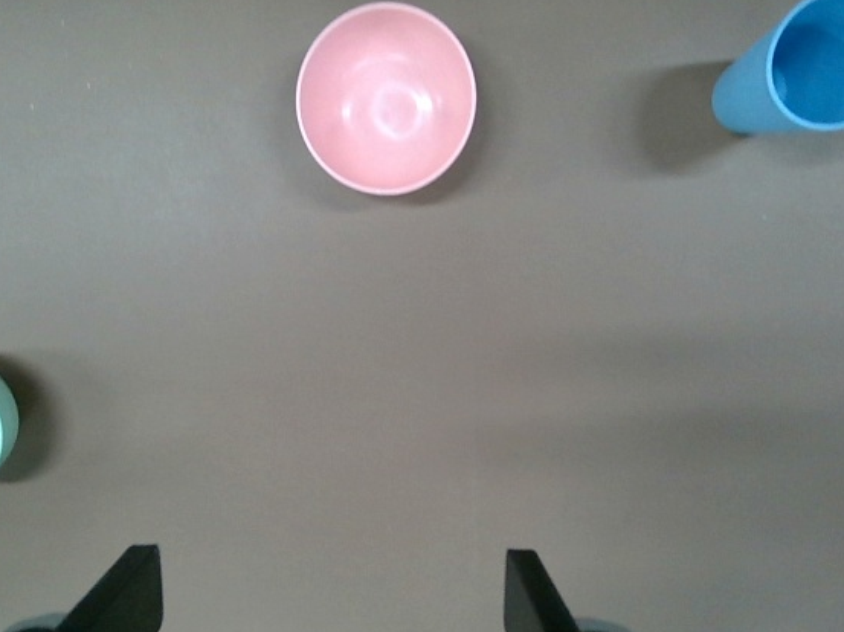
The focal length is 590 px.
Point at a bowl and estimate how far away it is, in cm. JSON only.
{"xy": [385, 86], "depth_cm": 47.7}
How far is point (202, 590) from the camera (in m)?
0.604
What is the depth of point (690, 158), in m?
0.478
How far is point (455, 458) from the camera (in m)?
0.547
